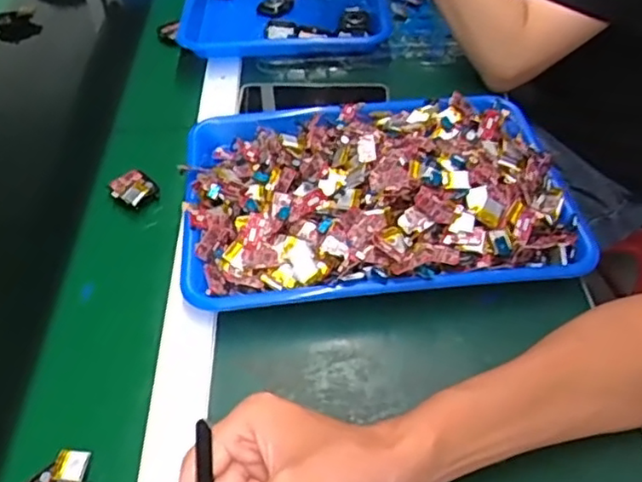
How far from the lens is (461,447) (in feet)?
1.195

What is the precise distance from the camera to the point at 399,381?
1.522 ft

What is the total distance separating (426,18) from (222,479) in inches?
25.59

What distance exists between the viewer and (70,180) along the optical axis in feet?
6.337

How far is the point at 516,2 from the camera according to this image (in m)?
0.671

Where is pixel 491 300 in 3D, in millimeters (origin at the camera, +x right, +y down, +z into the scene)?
(131, 45, 493)

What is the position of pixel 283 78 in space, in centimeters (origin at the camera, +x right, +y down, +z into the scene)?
(-4.4, -19.2, 76.7)

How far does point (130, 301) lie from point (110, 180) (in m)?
0.174

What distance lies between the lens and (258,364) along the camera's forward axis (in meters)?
0.477

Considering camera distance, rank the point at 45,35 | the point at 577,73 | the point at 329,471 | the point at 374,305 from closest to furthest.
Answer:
the point at 329,471 → the point at 374,305 → the point at 577,73 → the point at 45,35

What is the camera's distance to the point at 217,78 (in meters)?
0.749

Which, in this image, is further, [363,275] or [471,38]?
[471,38]

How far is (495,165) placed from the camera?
0.539 m

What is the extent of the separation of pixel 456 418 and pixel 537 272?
177 mm

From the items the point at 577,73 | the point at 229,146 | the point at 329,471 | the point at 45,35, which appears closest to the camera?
the point at 329,471

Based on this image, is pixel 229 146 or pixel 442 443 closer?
pixel 442 443

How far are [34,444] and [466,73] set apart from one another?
59.3 centimetres

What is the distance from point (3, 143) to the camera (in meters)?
1.817

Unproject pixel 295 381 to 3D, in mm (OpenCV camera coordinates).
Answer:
(-18, 102, 464)

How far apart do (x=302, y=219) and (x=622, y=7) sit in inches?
16.11

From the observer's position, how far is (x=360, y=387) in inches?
18.15

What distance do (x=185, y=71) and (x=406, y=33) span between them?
276 mm

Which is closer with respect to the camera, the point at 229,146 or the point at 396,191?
the point at 396,191
